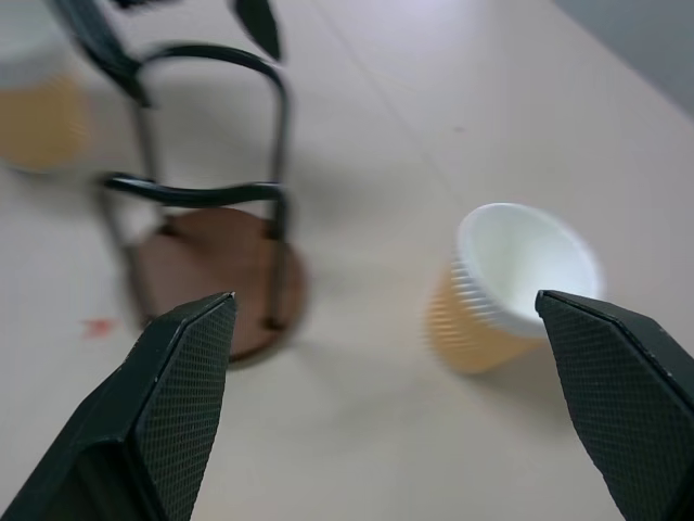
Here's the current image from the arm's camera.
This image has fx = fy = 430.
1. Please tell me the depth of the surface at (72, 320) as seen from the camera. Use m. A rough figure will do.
Maybe 0.23 m.
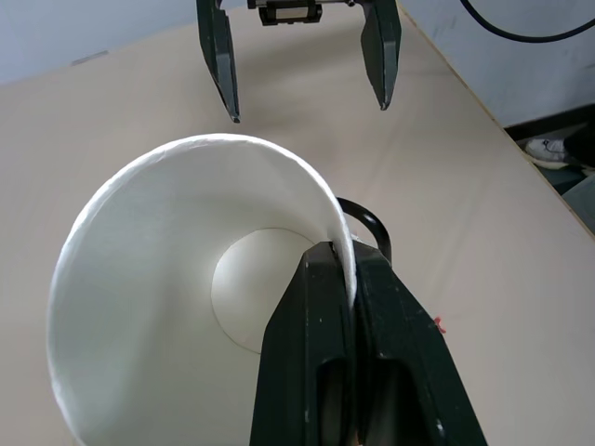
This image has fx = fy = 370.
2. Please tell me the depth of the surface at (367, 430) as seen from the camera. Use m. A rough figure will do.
Maybe 0.06 m.
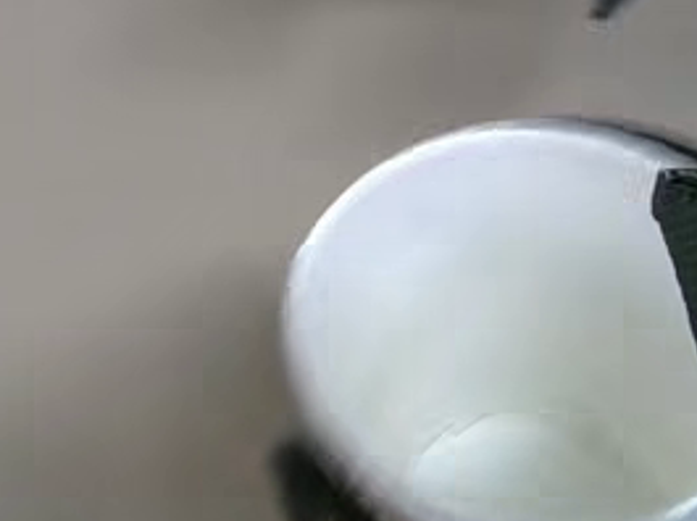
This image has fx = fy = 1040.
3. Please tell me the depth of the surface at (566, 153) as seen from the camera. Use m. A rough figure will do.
Maybe 0.19 m.
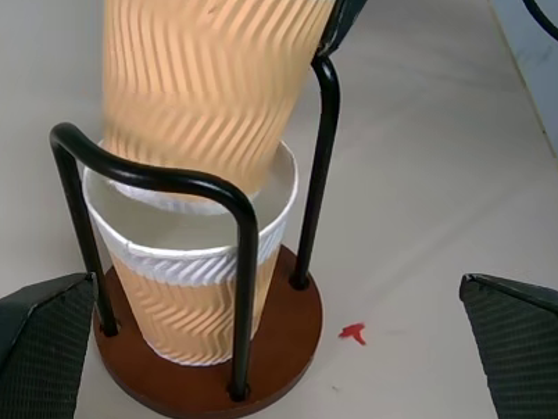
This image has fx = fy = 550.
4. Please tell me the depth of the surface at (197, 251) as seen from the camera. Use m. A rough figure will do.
Maybe 0.16 m.
